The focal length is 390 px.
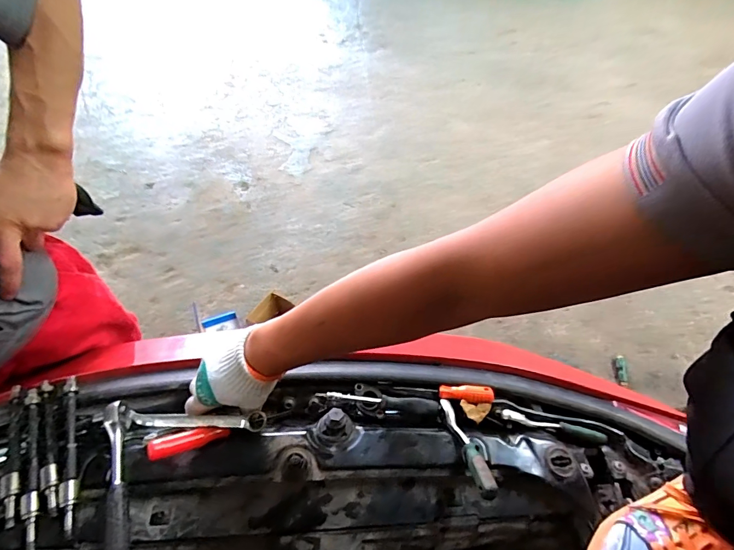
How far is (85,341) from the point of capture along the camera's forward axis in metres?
0.600

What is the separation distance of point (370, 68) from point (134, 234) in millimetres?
1400

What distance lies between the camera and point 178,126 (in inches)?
71.48

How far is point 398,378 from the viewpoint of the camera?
1.892 ft

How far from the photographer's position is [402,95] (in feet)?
6.578

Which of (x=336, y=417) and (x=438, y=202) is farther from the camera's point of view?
(x=438, y=202)

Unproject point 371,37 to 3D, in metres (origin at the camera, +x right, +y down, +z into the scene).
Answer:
(0.026, -1.305, 2.150)

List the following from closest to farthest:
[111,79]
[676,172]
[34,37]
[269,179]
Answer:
[676,172]
[34,37]
[269,179]
[111,79]

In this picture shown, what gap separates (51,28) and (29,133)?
0.114m

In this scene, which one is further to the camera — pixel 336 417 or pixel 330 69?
pixel 330 69

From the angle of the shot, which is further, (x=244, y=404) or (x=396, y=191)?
(x=396, y=191)

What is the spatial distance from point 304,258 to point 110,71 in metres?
1.446

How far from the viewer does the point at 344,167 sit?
5.764 ft

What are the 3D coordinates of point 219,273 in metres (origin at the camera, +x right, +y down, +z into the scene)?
(-0.552, -0.007, 1.456)

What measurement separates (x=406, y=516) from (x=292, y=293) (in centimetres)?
102.1

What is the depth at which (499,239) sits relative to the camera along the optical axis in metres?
0.275

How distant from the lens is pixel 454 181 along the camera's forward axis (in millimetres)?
1806

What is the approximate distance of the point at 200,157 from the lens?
1729 millimetres

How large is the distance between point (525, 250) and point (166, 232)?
1.557 metres

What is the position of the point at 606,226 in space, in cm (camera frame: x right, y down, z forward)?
(13.6, -2.7, 22.2)

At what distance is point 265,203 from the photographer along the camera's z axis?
5.319 ft

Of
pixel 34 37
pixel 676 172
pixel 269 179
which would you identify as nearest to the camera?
pixel 676 172

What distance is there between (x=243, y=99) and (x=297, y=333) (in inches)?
72.58
